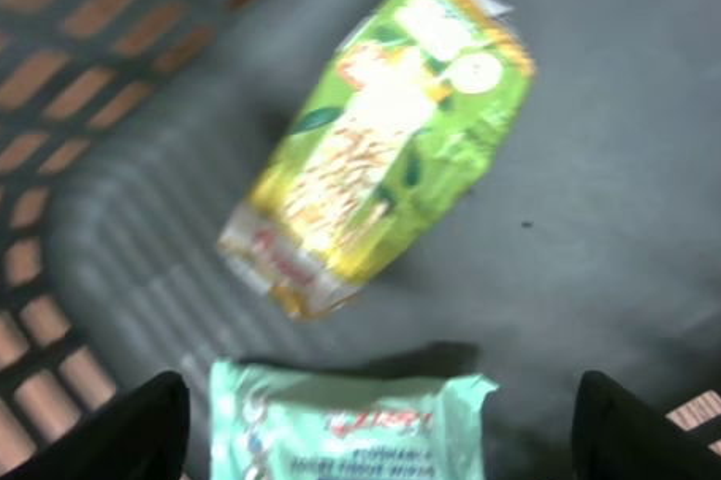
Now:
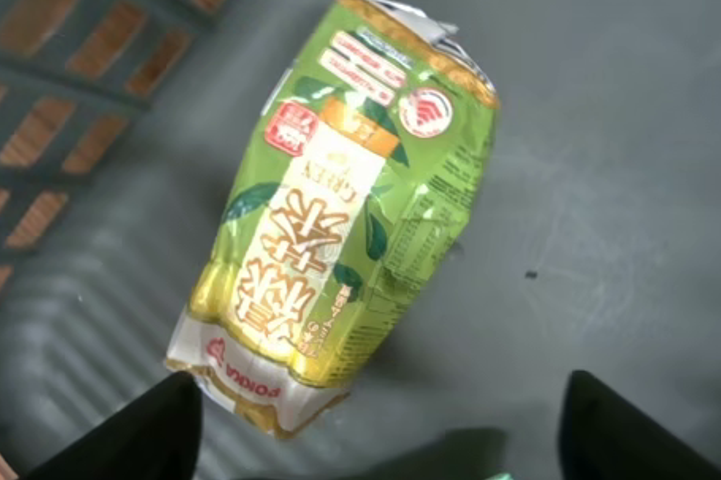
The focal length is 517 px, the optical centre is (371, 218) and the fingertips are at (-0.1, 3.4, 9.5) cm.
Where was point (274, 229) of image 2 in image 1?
[333, 146]
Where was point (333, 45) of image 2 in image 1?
[411, 4]
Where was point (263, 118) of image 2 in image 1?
[339, 53]
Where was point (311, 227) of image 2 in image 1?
[362, 150]
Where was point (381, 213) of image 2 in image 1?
[420, 149]
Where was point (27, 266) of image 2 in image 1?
[98, 146]
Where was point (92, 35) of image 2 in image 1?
out of view
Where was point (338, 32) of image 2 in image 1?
out of view
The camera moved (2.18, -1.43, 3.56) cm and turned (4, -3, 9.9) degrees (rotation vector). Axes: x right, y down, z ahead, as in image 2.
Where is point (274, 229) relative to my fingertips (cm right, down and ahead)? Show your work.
In image 1: (333, 146)
Lens distortion: small
Without the rotation = (333, 146) rotated by (-4, 3, -9.9) degrees = (352, 188)
Parallax in x = 352 − 274 = 78 px
Pixels from centre = 352 − 371 = -19 px
Depth = (focal length × move right − pixels from centre × move ahead) ÷ parallax = (517 × 2.18 − (-19) × 3.56) ÷ 78 = (1127.06 − (-67.64)) ÷ 78 = 1194.7 ÷ 78 = 15.3 cm
Right of the camera = (x − centre x) × depth ÷ focal length = (274 − 371) × 15.3 ÷ 517 = -2.9 cm
Down from the camera = (y − centre y) × depth ÷ focal length = (229 − 218) × 15.3 ÷ 517 = 0.3 cm
Offset = (right, down, depth) − fingertips = (-2.9, 0.3, 15.3) − (-0.1, 3.4, 9.5) = (-2.8, -3.1, 5.8) cm
Is that point where the fingertips would close? no
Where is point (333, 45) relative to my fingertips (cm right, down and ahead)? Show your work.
In image 1: (411, 4)
Lens distortion: small
Without the rotation = (411, 4) rotated by (-4, 3, -9.9) degrees = (403, 38)
Parallax in x = 403 − 333 = 70 px
Pixels from centre = 403 − 371 = 32 px
Depth = (focal length × move right − pixels from centre × move ahead) ÷ parallax = (517 × 2.18 − 32 × 3.56) ÷ 70 = (1127.06 − 113.92) ÷ 70 = 1013.14 ÷ 70 = 14.5 cm
Right of the camera = (x − centre x) × depth ÷ focal length = (333 − 371) × 14.5 ÷ 517 = -1.1 cm
Down from the camera = (y − centre y) × depth ÷ focal length = (45 − 218) × 14.5 ÷ 517 = -4.9 cm
Offset = (right, down, depth) − fingertips = (-1.1, -4.9, 14.5) − (-0.1, 3.4, 9.5) = (-1.0, -8.3, 5.0) cm
Is that point where the fingertips would close? no
